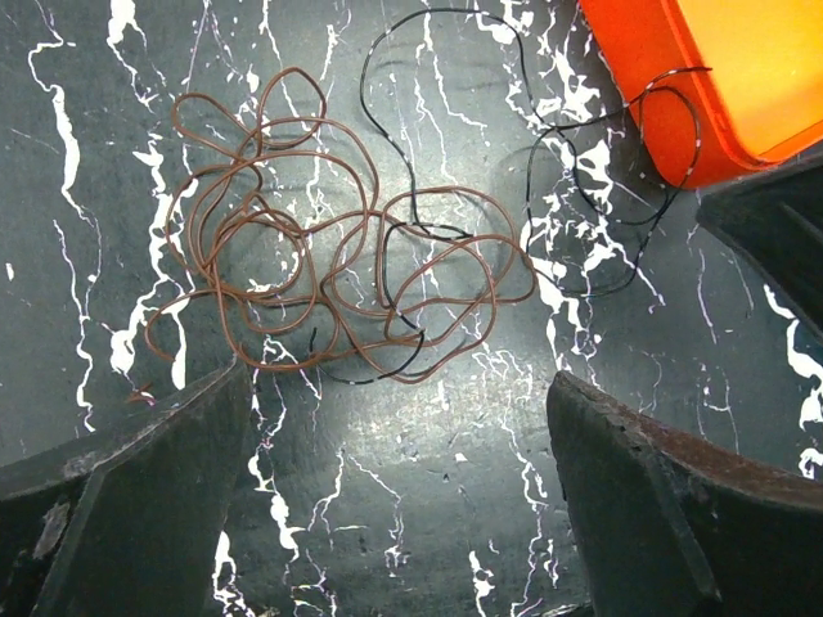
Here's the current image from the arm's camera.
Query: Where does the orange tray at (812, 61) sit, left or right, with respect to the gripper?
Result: right
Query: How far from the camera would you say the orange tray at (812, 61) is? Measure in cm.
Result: 30.9 centimeters
